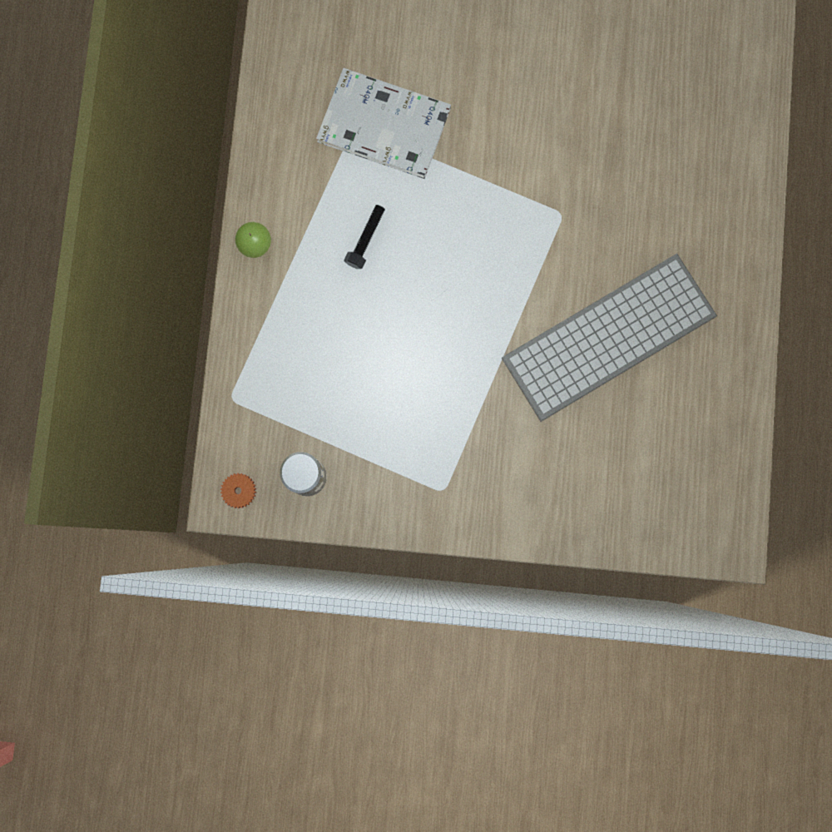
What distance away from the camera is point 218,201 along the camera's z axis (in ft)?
8.88

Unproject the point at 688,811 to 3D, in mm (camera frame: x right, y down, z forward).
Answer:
(636, 923, 2529)

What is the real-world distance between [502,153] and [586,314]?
329 mm

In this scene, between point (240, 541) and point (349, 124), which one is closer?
point (349, 124)

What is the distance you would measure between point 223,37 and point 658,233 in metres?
1.30

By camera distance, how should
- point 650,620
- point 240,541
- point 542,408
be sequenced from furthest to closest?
point 240,541, point 542,408, point 650,620

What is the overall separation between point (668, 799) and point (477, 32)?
175.8 cm

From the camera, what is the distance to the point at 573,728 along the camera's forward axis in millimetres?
2552

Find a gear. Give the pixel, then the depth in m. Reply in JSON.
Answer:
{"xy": [245, 493], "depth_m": 1.839}

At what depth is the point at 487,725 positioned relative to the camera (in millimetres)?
2553

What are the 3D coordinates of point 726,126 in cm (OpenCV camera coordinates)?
(55.3, -51.5, 193.0)

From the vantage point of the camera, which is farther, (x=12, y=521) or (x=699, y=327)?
(x=12, y=521)

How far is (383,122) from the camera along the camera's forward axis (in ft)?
6.27

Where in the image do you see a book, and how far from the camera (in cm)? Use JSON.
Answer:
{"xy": [383, 123], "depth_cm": 191.1}

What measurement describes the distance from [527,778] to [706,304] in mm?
1259

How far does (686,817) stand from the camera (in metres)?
2.53

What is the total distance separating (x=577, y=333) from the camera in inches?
73.49

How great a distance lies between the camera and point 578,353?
73.32 inches

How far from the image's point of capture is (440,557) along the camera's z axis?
2.60 metres
